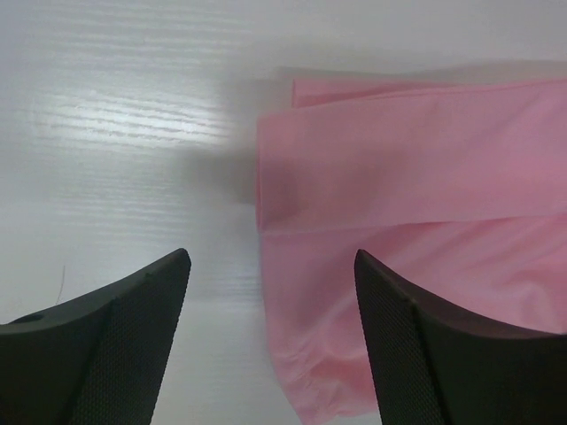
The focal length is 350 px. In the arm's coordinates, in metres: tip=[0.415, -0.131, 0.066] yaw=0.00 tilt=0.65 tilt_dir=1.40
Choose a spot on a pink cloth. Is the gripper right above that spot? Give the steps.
Pink cloth: pixel (436, 177)
Where the gripper would land: (262, 223)
Gap right in the picture: about 0.103 m
Gap up in the picture: about 0.025 m
Picture right, in the arm's axes = (cos(yaw), sin(yaw)) = (cos(0.00), sin(0.00)) = (1.000, 0.000)
Picture up, in the arm's axes = (-sin(yaw), cos(yaw)) = (0.000, 1.000)
Move = gap right * picture right + gap up * picture up = 0.103 * (1.000, 0.000) + 0.025 * (0.000, 1.000) = (0.103, 0.025) m
Goal = tip + move = (0.415, -0.131) + (0.103, 0.025) = (0.518, -0.106) m
Length of the move = sqrt(0.103^2 + 0.025^2) = 0.106 m
Lined up (within 0.02 m)? 0.106 >= 0.02, so no
